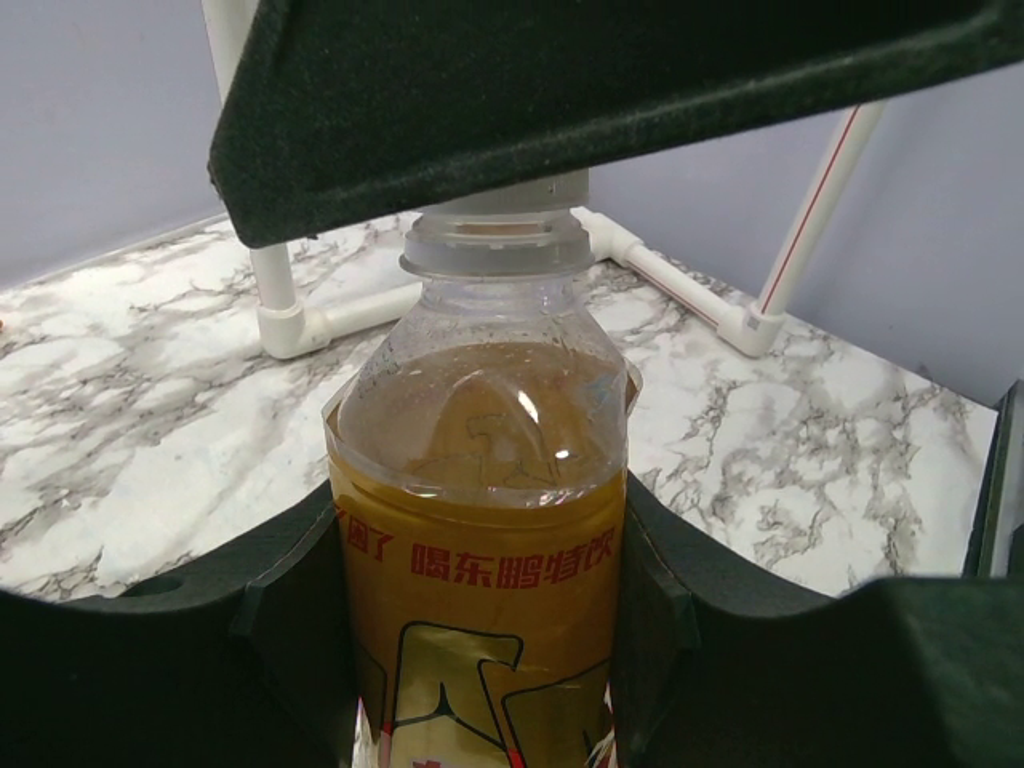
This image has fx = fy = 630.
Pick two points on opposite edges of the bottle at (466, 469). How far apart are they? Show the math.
True size ≈ 4.8 cm
Endpoints: (330, 469), (624, 469)
Apparent size = 624 - 330 = 294 px
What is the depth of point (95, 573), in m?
0.348
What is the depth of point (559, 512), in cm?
9.1
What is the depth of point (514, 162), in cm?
6.5
